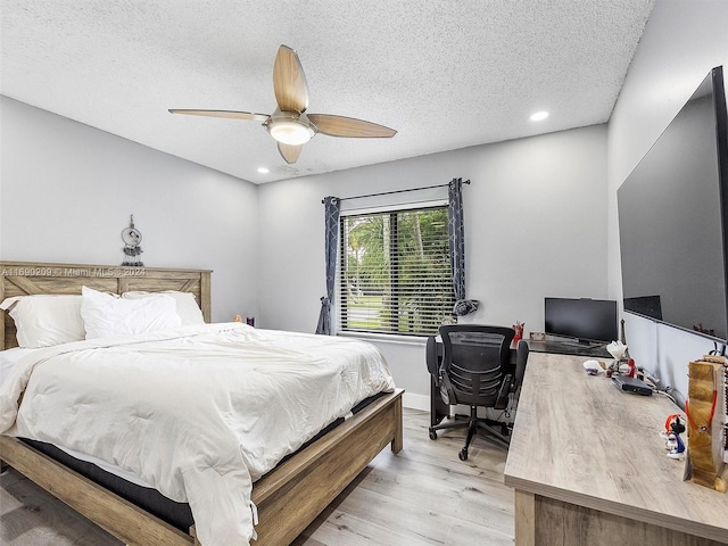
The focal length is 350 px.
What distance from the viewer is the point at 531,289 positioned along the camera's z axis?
3270 mm

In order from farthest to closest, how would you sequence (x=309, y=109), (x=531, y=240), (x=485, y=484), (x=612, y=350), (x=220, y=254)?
(x=220, y=254), (x=531, y=240), (x=309, y=109), (x=485, y=484), (x=612, y=350)

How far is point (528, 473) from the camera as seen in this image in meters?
0.89

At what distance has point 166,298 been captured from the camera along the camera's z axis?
3176mm

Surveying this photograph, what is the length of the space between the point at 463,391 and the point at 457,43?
2.35 m

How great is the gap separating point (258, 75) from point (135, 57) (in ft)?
2.35

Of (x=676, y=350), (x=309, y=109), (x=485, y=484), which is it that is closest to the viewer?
(x=676, y=350)

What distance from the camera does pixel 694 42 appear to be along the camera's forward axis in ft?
4.22

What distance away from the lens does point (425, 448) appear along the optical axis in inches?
110

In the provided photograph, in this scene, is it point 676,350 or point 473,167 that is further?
point 473,167

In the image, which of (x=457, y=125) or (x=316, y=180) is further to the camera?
(x=316, y=180)

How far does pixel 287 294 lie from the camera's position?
4.59 metres

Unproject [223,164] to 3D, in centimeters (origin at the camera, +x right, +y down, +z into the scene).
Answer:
(-161, -124, 404)

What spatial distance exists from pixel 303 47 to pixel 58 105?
82.7 inches

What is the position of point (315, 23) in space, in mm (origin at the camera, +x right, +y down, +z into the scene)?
(-256, -1320, 1865)

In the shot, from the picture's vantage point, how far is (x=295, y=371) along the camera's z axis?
6.07 ft

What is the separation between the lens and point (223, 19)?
184 centimetres

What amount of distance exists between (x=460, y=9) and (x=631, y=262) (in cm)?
152

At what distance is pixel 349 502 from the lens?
2.10 metres

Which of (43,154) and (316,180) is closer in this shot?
(43,154)

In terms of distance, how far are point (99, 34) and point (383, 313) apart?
3249 millimetres

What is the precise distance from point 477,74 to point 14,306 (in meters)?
3.58

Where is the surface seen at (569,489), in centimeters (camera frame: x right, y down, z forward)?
(48, 51, 82)
